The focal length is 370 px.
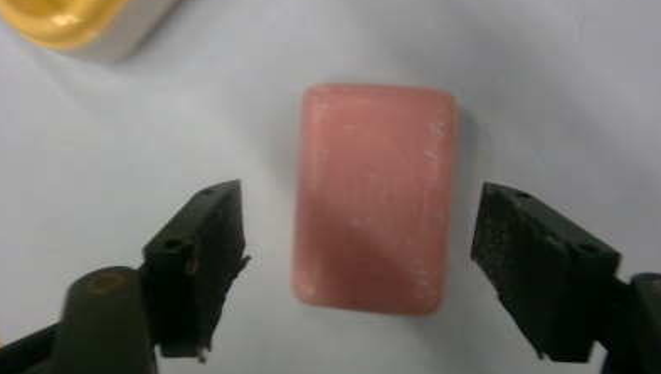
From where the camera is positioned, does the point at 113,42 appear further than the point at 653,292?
Yes

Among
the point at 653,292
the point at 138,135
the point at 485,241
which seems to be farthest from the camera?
the point at 138,135

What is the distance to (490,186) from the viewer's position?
0.107 m

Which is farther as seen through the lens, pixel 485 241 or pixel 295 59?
pixel 295 59

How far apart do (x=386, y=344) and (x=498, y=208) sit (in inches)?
3.41

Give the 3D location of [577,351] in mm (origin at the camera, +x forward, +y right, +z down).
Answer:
(72, 49, 32)

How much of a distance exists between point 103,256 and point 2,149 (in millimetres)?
68

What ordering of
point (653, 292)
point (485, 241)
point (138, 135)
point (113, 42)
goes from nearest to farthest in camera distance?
point (653, 292) < point (485, 241) < point (113, 42) < point (138, 135)

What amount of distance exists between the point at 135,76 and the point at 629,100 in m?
0.200

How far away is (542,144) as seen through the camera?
146 millimetres

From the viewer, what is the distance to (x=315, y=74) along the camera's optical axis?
0.493 ft

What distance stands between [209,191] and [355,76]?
0.275 ft

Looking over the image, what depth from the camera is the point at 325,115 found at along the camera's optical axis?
12.3 cm

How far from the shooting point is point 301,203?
0.414 feet

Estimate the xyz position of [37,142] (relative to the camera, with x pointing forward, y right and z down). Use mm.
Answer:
(160, -131, -20)

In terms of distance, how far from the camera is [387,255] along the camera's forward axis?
12.1 centimetres

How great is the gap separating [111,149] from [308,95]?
9.5cm

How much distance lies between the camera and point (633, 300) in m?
0.063

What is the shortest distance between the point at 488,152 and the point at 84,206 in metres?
0.174

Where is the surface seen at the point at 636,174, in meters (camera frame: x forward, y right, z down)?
(0.144, 0.119, -0.005)

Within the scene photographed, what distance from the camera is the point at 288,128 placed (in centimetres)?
15.2

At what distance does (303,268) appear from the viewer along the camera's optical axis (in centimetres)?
12.5

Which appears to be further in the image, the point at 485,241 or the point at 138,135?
the point at 138,135
